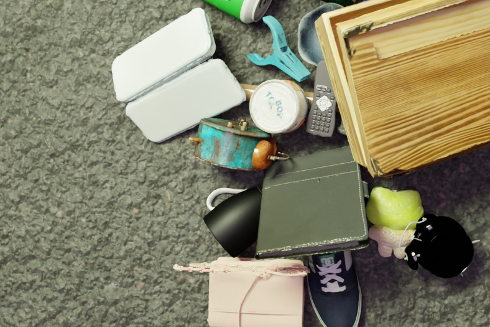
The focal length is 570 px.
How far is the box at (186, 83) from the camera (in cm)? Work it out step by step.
Edges: (126, 116), (227, 65)
Real size ≈ 18.8 cm
Apparent size = sqrt((227 - 126)^2 + (116 - 65)^2) = 113 px
Depth = focal length * real size / apparent size = 570 * 18.8 / 113 = 94.8 cm
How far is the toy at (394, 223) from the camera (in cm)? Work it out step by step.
Edges: (399, 190), (399, 258)
Real size ≈ 10.9 cm
Apparent size = 258 - 190 = 68 px
Depth = focal length * real size / apparent size = 570 * 10.9 / 68 = 91.4 cm
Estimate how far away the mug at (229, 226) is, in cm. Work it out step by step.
Edges: (233, 189), (233, 257)
Real size ≈ 11.2 cm
Apparent size = 257 - 189 = 68 px
Depth = focal length * real size / apparent size = 570 * 11.2 / 68 = 93.9 cm
